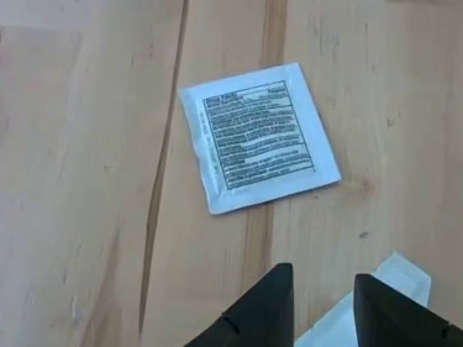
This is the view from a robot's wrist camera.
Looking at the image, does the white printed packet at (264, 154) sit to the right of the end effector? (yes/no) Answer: no
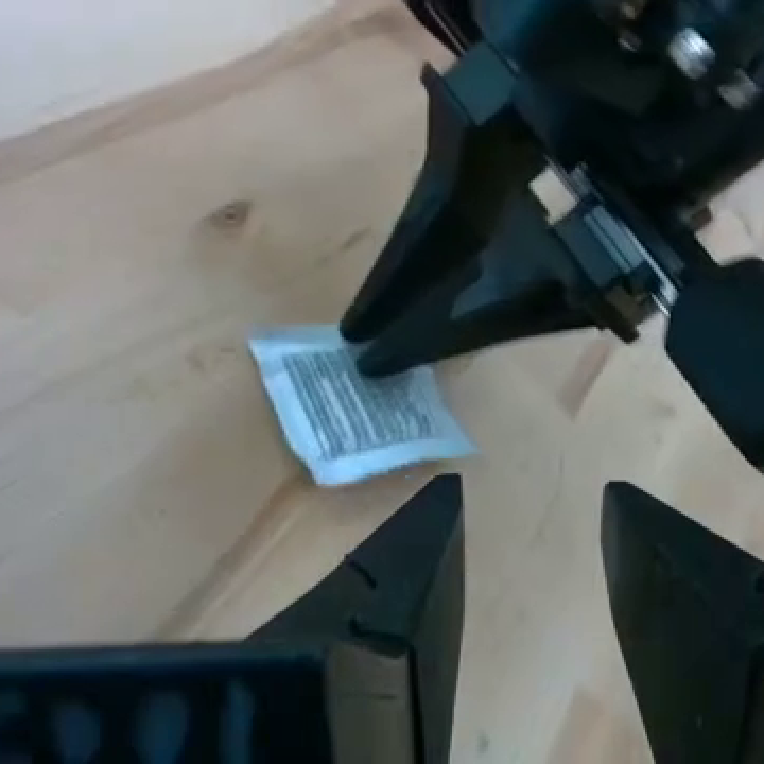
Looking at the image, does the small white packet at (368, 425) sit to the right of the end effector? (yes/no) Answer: no
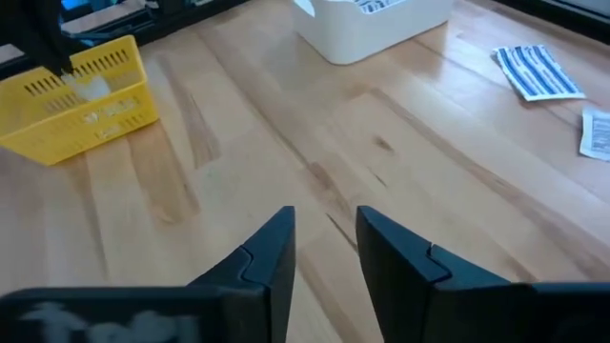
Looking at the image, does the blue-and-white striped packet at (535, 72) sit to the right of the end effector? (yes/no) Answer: yes
